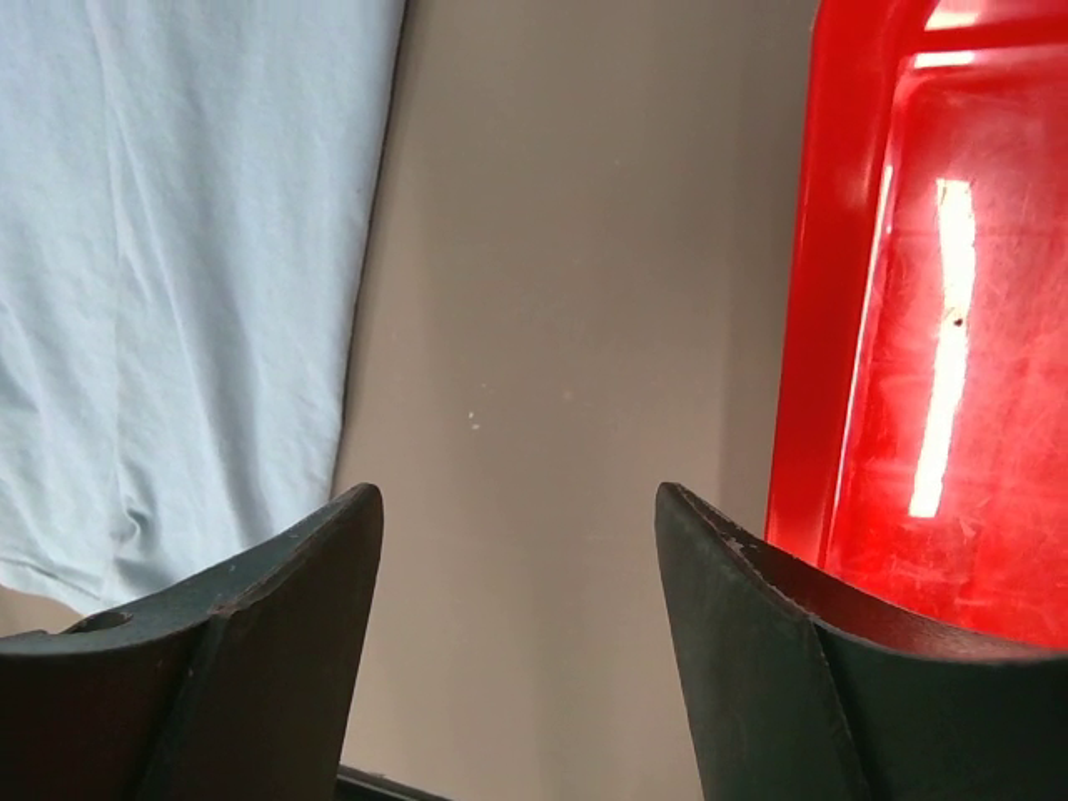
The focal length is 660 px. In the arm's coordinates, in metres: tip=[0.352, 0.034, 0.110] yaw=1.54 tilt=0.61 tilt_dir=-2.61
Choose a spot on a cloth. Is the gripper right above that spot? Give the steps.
Cloth: at (191, 142)
Where the gripper would land: (615, 372)
Gap right in the image ≈ -0.162 m
Gap up in the image ≈ 0.076 m
Image right, in the arm's axes = (cos(yaw), sin(yaw)) = (cos(1.54), sin(1.54)) = (0.031, 1.000)
Image up, in the arm's axes = (-sin(yaw), cos(yaw)) = (-1.000, 0.031)
Move = gap right × image right + gap up × image up = -0.162 × (0.031, 1.000) + 0.076 × (-1.000, 0.031) = (-0.081, -0.160) m
Goal = tip + move = (0.352, 0.034) + (-0.081, -0.160) = (0.271, -0.126) m
Distance to move = √((-0.081)² + (-0.160)²) = 0.179 m
Lined up (within 0.02 m)? 0.179 ≥ 0.02, so no
